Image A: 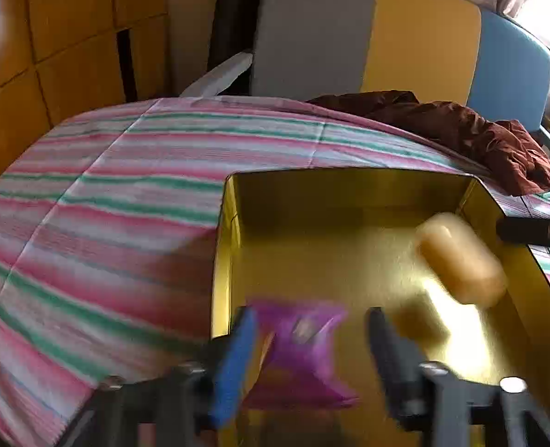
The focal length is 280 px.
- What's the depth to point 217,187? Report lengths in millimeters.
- about 321 millimetres
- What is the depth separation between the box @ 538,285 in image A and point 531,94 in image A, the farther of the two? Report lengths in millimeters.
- about 476 millimetres
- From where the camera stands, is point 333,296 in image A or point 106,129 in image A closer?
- point 333,296 in image A
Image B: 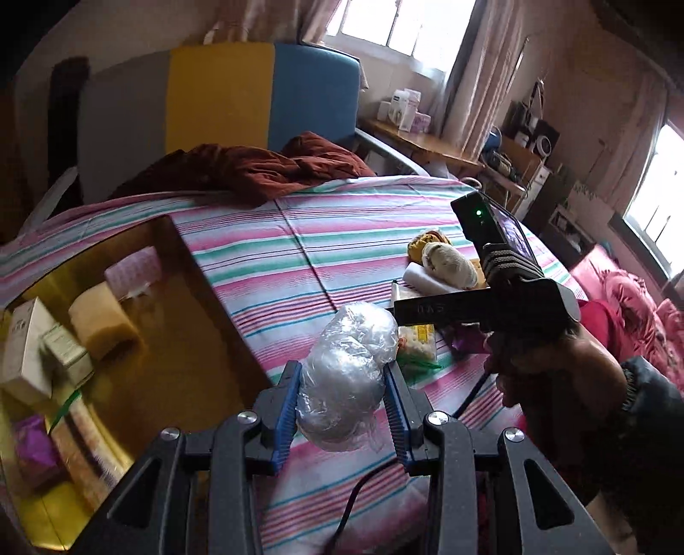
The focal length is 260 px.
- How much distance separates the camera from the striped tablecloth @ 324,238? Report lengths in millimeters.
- about 360 millimetres
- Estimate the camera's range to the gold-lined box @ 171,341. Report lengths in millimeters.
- about 208 millimetres
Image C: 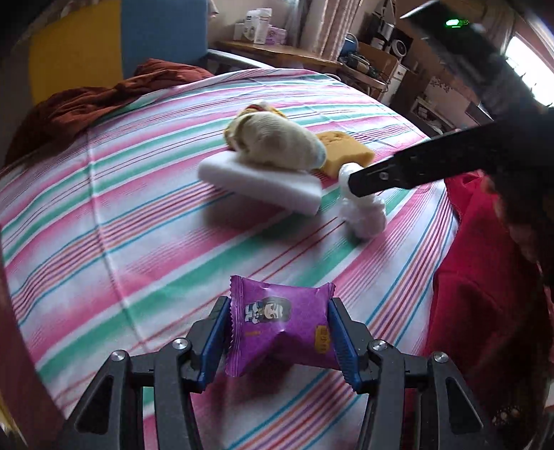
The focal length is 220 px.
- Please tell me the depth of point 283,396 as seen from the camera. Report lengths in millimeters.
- about 95 millimetres
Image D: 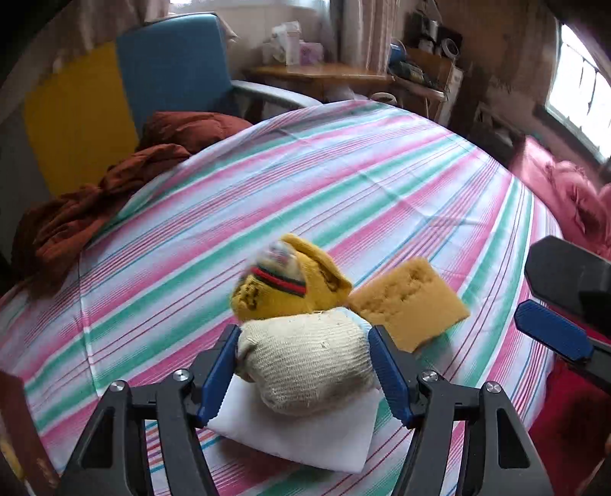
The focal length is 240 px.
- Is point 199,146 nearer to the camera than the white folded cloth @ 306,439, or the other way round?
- the white folded cloth @ 306,439
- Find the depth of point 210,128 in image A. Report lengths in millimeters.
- about 424 millimetres
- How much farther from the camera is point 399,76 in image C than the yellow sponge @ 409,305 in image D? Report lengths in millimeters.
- 1422 millimetres
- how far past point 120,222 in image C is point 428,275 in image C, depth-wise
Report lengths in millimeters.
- about 29 millimetres
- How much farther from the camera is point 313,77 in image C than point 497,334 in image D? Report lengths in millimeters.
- 386 millimetres
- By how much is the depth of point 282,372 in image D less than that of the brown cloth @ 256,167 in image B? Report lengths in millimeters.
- 283 millimetres
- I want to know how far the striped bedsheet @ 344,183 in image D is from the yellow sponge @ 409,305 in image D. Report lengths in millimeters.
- about 174 millimetres
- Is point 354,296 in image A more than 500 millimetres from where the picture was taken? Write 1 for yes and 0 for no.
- 0
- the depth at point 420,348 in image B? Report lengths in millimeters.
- about 243 millimetres
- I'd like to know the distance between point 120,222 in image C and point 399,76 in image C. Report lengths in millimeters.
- about 2471 millimetres
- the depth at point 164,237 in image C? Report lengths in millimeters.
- about 145 millimetres
